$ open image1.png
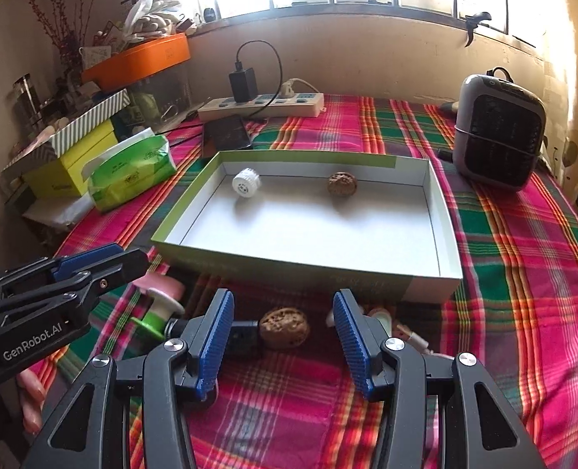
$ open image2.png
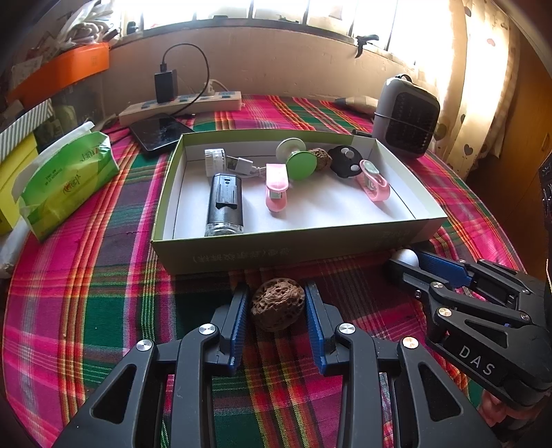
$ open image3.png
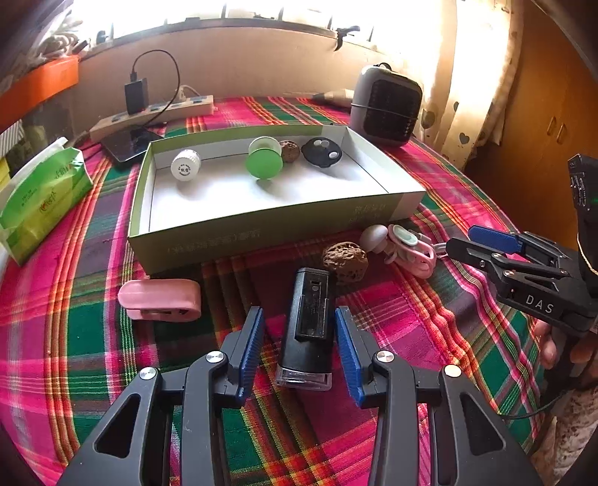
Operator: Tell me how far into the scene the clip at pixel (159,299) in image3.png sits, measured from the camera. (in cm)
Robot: 10.1 centimeters.
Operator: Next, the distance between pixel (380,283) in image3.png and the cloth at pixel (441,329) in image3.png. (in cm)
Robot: 5.9 centimeters.
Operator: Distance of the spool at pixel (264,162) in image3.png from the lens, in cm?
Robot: 19.7 centimeters.
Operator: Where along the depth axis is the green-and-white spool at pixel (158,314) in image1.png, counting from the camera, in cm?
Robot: 16.3 centimeters.
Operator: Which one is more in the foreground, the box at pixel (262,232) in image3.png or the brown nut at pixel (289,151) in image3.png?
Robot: The box.
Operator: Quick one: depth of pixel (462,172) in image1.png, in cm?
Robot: 25.8 centimeters.
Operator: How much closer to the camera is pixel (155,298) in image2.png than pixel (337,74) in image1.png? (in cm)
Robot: 37.2 centimeters.
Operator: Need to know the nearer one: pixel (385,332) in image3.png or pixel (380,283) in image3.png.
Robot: Pixel (385,332) in image3.png.
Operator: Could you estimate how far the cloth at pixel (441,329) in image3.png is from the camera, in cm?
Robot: 13.6 centimeters.
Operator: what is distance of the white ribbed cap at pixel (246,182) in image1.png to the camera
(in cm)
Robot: 25.5 centimeters.
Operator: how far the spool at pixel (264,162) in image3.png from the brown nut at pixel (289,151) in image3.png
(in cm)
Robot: 4.1 centimeters.
